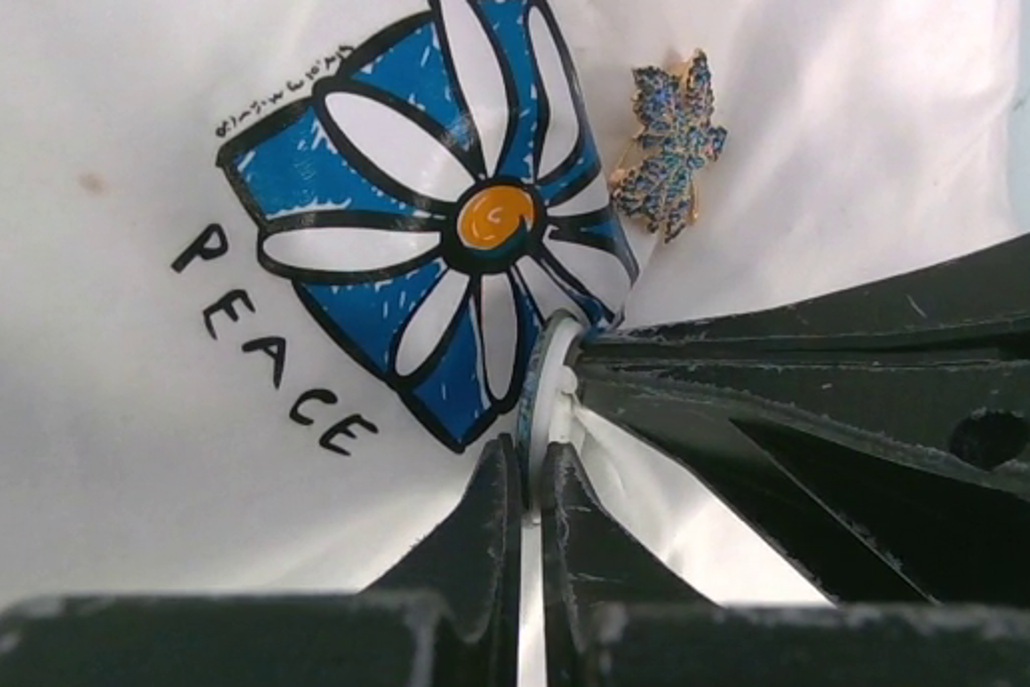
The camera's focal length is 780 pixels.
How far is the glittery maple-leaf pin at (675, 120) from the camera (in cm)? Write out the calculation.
True span: about 3.6 cm
Opposite edges: (652, 229), (689, 60)
Span in pixels = sqrt((689 - 652)^2 + (229 - 60)^2) = 173 px
Distance = focal length * true span / span in pixels = 780 * 3.6 / 173 = 16.2 cm
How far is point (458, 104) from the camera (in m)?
0.13
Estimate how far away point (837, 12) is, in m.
0.19
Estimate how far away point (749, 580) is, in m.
0.22
